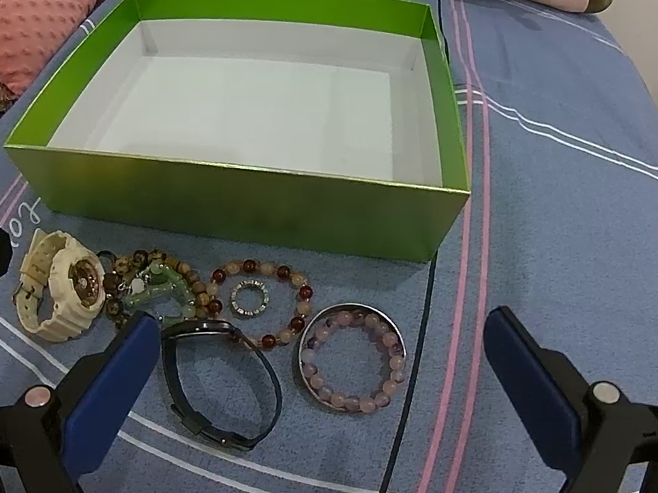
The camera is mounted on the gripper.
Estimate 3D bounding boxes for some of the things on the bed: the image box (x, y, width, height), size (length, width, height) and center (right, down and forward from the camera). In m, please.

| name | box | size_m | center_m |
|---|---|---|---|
| black wristwatch | [162, 320, 121, 131] | [0.073, 0.057, 0.026] | [-0.055, 0.069, 0.182] |

